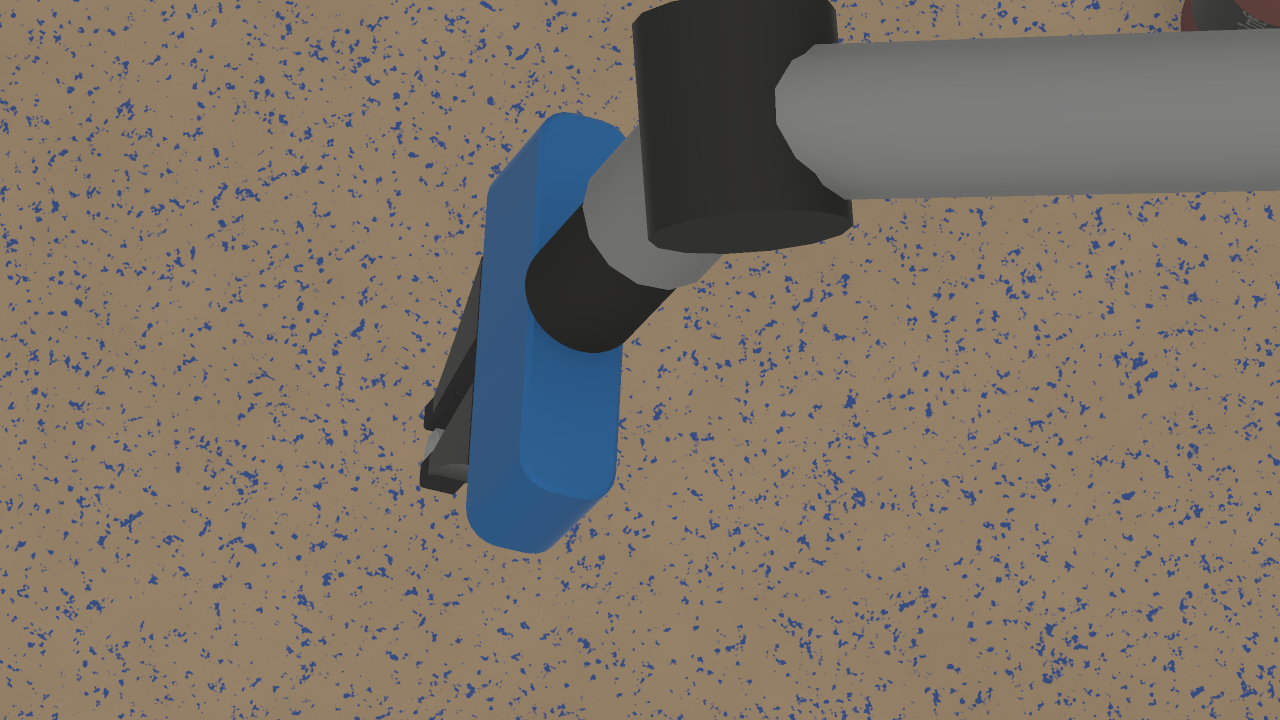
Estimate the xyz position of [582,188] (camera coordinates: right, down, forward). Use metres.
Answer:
(-0.020, -0.058, 1.630)

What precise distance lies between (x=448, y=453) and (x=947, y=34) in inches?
12.54

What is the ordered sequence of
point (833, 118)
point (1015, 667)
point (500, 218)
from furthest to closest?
point (1015, 667)
point (500, 218)
point (833, 118)

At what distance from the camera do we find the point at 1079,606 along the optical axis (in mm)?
1830

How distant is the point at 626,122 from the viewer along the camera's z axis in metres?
1.86

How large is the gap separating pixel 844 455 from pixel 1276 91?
0.46 metres

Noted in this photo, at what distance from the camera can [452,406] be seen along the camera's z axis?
169.8 centimetres

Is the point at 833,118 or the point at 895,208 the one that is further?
the point at 895,208

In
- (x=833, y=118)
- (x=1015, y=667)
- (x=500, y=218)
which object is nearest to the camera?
(x=833, y=118)

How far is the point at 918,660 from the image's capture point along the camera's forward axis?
1827 millimetres

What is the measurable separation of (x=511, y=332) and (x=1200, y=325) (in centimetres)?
35.1

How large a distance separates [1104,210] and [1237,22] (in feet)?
0.38

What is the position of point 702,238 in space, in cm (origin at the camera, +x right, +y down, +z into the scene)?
(2.0, -3.8, 150.1)

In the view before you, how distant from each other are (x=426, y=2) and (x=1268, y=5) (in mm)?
343

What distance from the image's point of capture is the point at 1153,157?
4.690 ft

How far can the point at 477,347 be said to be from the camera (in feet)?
5.39

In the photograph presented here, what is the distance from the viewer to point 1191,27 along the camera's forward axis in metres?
1.84

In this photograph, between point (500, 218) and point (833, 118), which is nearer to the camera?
point (833, 118)

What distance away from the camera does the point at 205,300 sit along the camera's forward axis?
185.3 centimetres

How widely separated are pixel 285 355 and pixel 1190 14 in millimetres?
373

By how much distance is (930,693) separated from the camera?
5.987ft

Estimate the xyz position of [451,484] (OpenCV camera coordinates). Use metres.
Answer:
(-0.067, 0.044, 1.702)
